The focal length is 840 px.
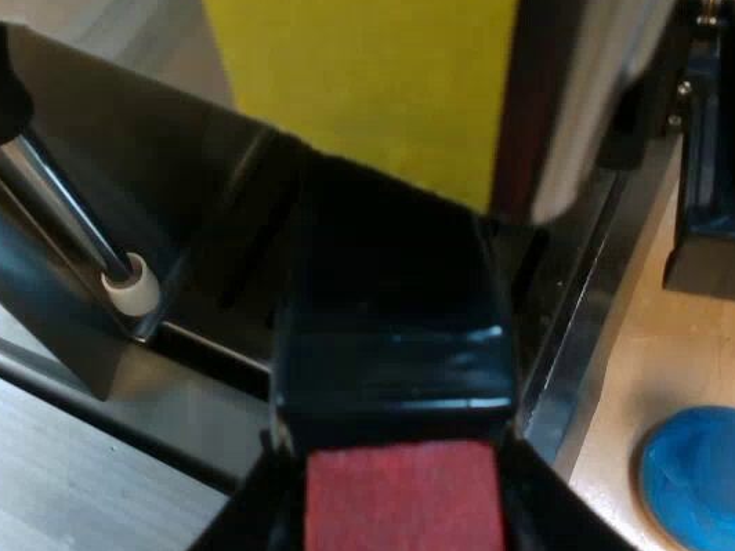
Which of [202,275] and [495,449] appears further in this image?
[202,275]

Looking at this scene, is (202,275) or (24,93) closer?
(24,93)

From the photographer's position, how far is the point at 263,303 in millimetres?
258

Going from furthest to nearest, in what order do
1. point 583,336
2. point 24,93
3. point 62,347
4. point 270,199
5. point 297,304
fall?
1. point 270,199
2. point 583,336
3. point 62,347
4. point 24,93
5. point 297,304

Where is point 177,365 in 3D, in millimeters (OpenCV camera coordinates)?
(-57, 27, 253)

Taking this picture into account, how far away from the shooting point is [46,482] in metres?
0.243

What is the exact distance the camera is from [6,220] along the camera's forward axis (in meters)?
0.186

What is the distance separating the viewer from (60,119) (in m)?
0.190

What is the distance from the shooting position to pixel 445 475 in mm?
84

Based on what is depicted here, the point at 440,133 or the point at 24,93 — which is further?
the point at 24,93

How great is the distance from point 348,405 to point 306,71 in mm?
34

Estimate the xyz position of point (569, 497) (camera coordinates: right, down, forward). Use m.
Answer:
(0.021, 0.024, 0.089)

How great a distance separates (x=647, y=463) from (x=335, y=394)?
226mm

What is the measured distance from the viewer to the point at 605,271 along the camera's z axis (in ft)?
0.865

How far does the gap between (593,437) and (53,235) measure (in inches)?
7.56

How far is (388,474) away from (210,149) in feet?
0.626

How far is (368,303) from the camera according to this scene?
88 mm

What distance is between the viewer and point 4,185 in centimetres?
17.8

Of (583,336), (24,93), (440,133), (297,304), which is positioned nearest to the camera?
(440,133)

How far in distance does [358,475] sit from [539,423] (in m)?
0.166

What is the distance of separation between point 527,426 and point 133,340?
120mm

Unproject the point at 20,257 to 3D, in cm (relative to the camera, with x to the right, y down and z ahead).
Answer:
(-8.1, -0.4, 19.6)

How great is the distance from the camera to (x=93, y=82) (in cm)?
19.6
